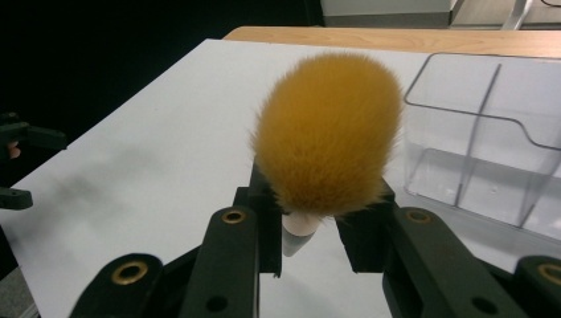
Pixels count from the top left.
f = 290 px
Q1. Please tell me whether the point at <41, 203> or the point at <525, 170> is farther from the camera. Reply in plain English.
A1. The point at <41, 203> sits farther back.

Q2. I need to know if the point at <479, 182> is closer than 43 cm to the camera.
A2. yes

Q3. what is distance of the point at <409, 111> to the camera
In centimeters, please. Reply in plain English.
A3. Close to 18.6 cm.

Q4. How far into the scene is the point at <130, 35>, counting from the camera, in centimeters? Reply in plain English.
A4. 99.2 cm or so.

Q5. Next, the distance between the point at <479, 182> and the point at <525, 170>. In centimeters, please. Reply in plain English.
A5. I get 3.1 cm.

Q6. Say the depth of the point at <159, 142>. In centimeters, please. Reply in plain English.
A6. 43.2 cm, roughly.

